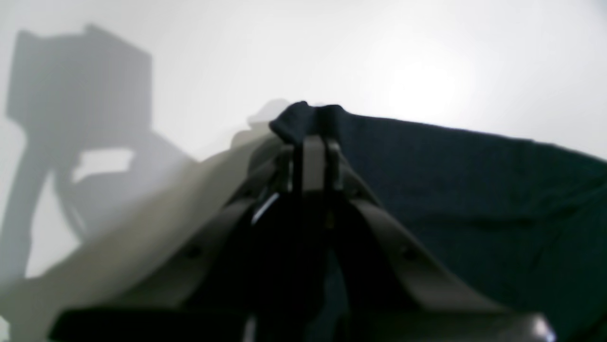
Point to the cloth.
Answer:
(303, 116)

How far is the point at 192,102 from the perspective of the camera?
13.9 centimetres

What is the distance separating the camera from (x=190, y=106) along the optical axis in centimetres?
13.8

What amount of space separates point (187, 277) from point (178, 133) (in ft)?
0.331

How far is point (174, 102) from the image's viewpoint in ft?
0.445

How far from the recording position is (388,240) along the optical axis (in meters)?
0.068

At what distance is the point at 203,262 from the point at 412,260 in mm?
49

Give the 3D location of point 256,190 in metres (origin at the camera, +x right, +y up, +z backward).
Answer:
(-0.018, -0.006, -0.088)

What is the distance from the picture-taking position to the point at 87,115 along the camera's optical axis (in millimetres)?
123

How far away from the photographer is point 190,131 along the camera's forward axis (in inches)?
5.43

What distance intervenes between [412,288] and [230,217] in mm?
51

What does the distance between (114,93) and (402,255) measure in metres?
0.148

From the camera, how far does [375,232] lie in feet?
0.229

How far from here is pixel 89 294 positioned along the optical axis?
0.122 m

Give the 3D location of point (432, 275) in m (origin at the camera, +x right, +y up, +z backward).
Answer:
(0.028, -0.023, -0.058)
